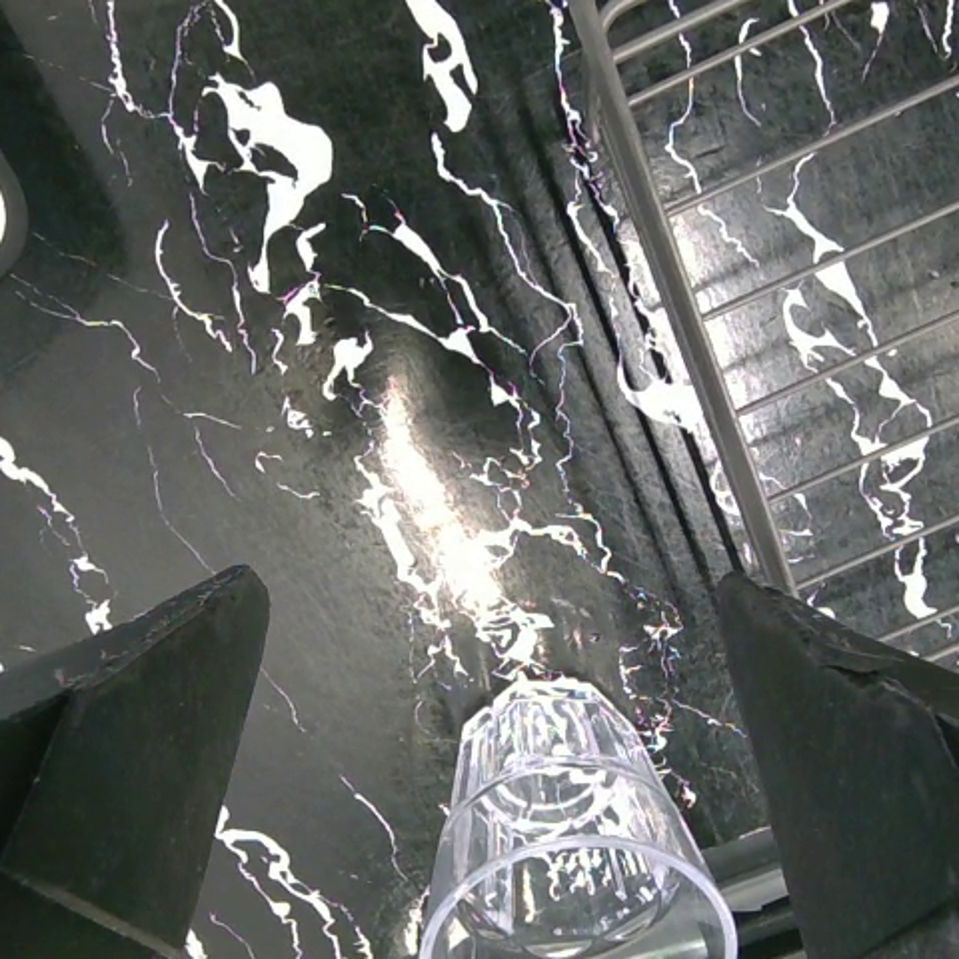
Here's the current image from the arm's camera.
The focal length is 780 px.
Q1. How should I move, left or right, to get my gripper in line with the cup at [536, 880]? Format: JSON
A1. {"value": "right"}

